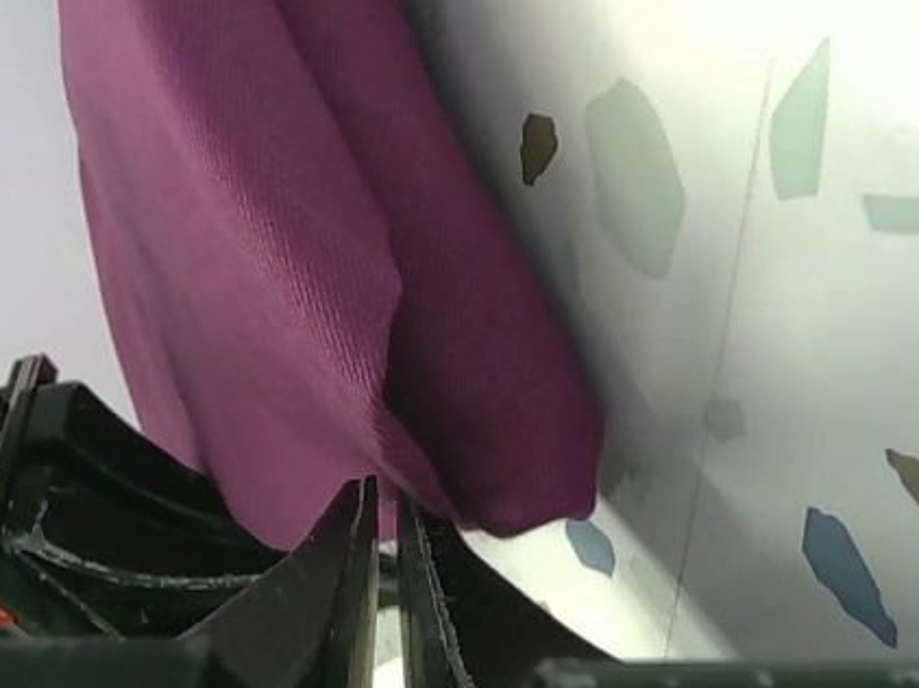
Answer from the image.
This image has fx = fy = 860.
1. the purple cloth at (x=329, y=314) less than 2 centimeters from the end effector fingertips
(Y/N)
N.
